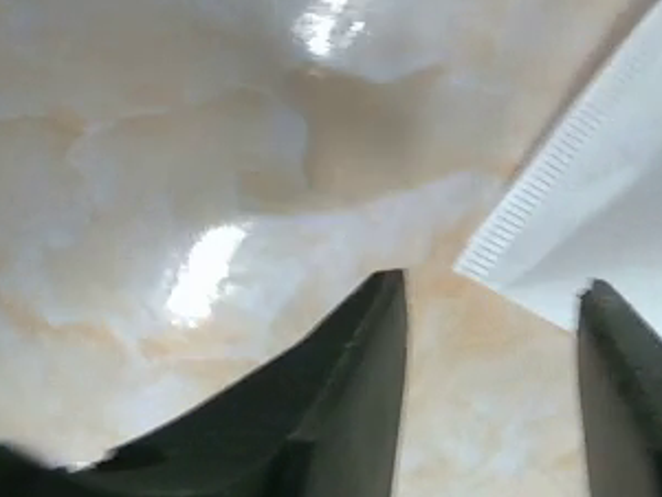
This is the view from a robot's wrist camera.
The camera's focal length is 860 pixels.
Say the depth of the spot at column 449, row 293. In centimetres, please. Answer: Looks like 19 cm.
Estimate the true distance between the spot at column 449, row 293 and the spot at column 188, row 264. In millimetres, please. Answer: They're about 58 mm apart.
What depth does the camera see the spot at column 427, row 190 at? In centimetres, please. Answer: Roughly 17 cm.
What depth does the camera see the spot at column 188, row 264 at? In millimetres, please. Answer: Close to 160 mm.
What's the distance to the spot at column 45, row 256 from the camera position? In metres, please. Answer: It's roughly 0.15 m from the lens.
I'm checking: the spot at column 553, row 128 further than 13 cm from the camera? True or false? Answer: true
